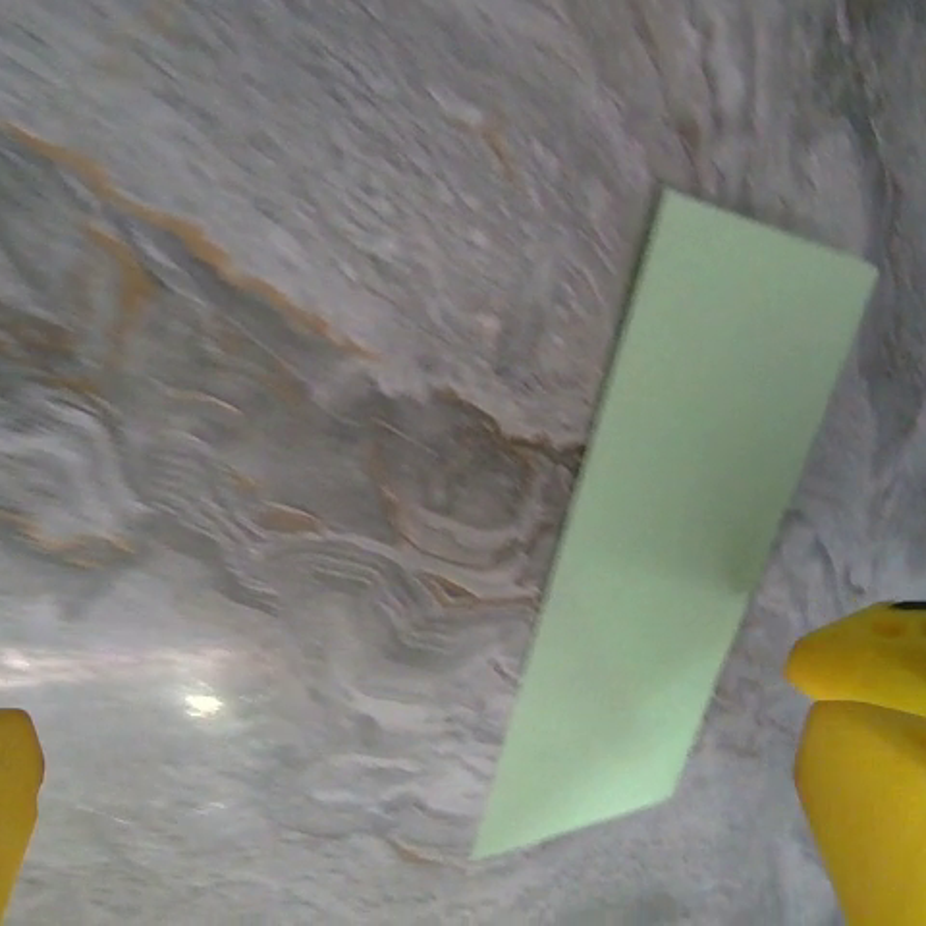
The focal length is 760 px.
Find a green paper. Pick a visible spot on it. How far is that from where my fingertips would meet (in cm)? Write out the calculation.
Where the fingertips would meet: pixel (413, 749), depth ≈ 9.3 cm
Green paper: pixel (743, 319), depth ≈ 22.0 cm
Forward = object depth - fingertip depth = 22.0 - 9.3 = 12.7 cm
Right of the fingertips ≈ 9.8 cm
Down from the fingertips ≈ -7.7 cm
Distance = √(forward² + right² + down²) = √(12.7² + 9.8² + (-7.7)²) = 17.8 cm
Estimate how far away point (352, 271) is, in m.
0.14
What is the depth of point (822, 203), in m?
0.23
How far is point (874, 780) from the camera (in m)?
0.08
